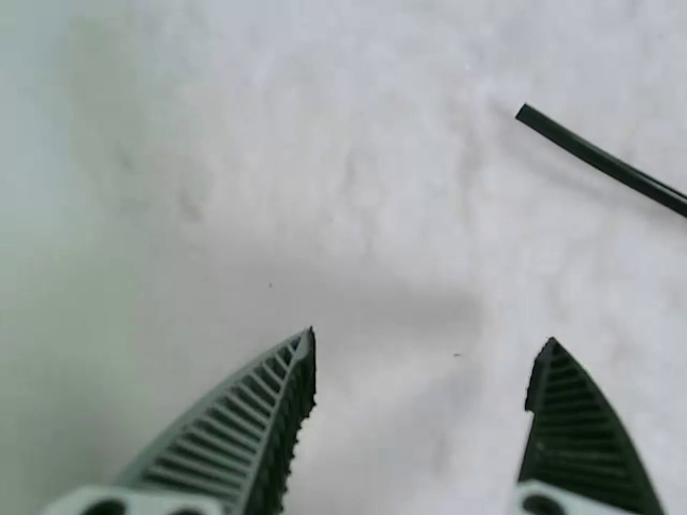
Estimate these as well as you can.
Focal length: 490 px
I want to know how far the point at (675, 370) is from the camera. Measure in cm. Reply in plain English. In this image, the depth of the point at (675, 370) is roughly 13 centimeters.
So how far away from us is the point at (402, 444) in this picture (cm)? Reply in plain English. The point at (402, 444) appears at a camera distance of 14 centimeters.
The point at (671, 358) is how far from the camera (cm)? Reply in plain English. The point at (671, 358) is at a depth of 13 centimeters.
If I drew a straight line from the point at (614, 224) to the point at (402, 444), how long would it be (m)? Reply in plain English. The direct distance between the point at (614, 224) and the point at (402, 444) works out to 0.08 meters.
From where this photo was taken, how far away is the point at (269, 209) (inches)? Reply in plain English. The depth of the point at (269, 209) is 5 inches.
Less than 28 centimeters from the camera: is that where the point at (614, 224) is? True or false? true
